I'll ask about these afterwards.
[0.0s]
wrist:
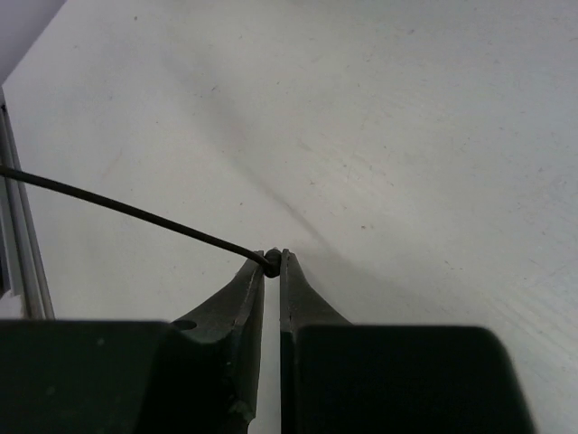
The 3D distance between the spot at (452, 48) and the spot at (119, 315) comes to 9.6 inches.
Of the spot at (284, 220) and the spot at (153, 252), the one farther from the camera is the spot at (153, 252).
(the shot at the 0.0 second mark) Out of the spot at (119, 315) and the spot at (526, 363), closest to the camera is the spot at (526, 363).
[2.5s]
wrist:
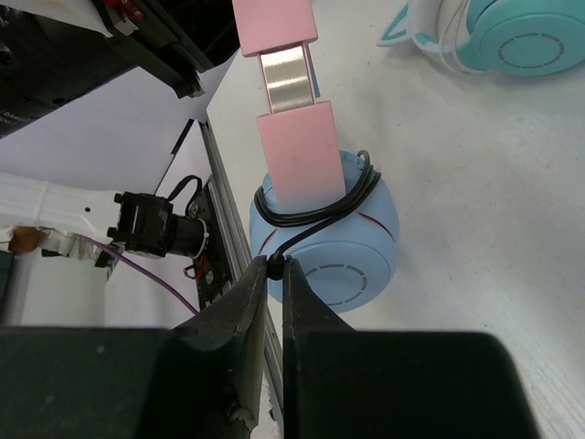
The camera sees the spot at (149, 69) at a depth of 7.2 inches.
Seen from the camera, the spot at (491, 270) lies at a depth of 9.5 inches.
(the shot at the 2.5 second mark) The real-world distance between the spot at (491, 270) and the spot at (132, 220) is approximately 16.7 inches.
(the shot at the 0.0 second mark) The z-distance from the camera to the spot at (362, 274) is 6.1 inches.
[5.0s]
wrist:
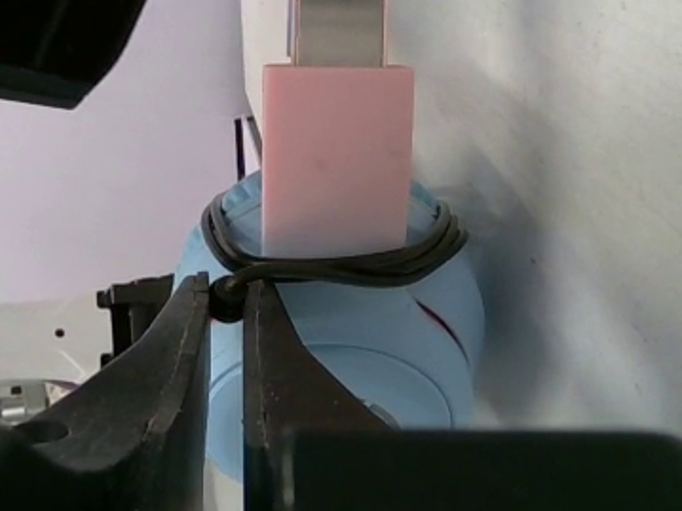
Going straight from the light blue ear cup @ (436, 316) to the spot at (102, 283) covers 31.9 inches.
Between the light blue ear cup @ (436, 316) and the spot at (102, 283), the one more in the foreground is the light blue ear cup @ (436, 316).
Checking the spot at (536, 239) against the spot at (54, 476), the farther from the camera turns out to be the spot at (536, 239).
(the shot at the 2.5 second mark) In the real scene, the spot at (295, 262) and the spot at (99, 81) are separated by 5.8 inches, point to point.
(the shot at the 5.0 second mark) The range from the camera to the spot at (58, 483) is 1.7 inches.
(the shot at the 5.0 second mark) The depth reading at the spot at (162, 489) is 3.2 inches.
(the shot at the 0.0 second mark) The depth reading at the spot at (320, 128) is 7.7 inches.
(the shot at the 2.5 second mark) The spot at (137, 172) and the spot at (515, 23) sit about 30.7 inches from each other.
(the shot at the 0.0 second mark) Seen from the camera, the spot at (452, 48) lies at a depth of 6.8 inches.
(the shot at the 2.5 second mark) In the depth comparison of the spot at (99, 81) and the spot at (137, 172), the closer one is the spot at (99, 81).
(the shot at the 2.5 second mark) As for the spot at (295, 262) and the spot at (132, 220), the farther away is the spot at (132, 220).
